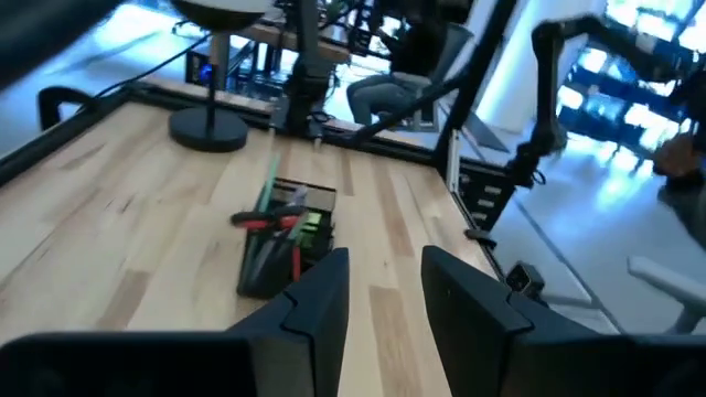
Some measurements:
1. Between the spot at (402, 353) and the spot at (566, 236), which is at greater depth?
the spot at (566, 236)
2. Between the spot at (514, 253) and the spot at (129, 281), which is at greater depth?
the spot at (514, 253)
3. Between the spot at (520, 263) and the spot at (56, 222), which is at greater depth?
the spot at (520, 263)
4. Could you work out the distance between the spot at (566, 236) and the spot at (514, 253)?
698 millimeters
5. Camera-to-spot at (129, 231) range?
460 millimeters
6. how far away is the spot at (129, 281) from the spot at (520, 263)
535 millimeters
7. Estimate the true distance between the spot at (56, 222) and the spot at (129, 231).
81 millimeters
